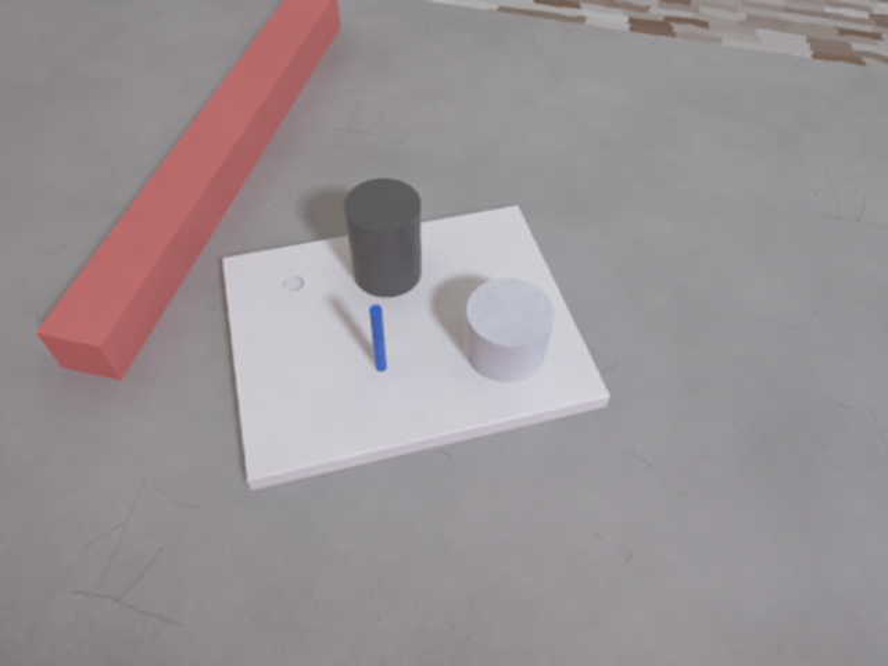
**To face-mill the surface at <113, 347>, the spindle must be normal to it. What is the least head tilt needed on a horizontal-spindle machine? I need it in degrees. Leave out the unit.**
0

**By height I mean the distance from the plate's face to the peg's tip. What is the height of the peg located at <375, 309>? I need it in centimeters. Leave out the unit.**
3.7

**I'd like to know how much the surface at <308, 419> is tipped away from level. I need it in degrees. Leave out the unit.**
0

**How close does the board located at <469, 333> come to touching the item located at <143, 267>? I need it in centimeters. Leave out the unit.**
1.6

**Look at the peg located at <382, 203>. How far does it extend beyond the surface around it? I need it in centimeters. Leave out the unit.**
4.1

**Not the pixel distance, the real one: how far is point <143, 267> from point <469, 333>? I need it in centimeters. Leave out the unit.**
14.1

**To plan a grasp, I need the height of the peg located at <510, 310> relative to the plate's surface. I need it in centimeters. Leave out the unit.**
2.5

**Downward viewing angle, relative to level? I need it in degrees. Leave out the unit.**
53

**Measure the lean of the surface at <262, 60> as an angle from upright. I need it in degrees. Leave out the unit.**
90

